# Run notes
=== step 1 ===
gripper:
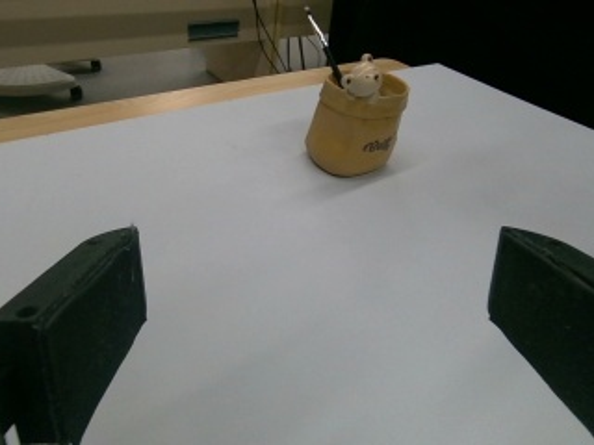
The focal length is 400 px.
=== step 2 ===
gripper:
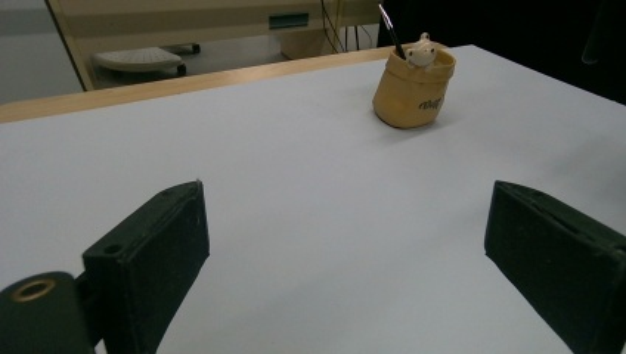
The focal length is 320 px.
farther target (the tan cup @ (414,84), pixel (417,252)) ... tan cup @ (414,84)
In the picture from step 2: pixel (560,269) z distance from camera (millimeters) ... 70
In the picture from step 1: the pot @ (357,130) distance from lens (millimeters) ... 348
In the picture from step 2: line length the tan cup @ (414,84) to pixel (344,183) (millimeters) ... 143
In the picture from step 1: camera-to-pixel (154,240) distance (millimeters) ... 284
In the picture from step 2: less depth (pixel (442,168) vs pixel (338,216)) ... pixel (338,216)
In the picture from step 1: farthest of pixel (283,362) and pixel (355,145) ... pixel (355,145)
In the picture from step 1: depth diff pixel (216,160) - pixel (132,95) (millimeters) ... -1457
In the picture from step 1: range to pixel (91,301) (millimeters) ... 69
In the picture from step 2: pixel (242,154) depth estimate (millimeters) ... 327
